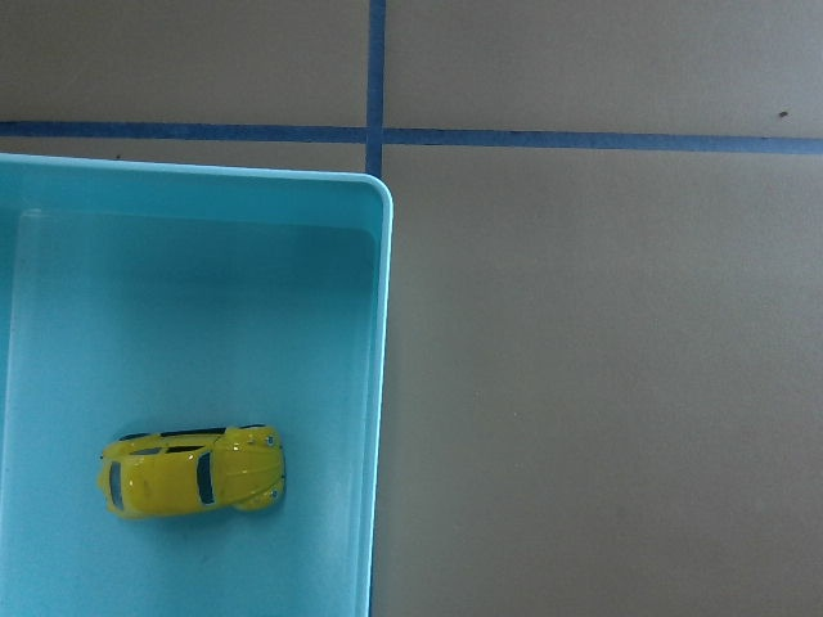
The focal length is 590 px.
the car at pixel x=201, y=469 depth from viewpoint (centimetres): 33.6
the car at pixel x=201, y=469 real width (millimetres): 48
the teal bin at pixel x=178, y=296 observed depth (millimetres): 371
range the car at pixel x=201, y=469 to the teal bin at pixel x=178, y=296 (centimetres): 10.8
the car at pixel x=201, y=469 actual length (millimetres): 106
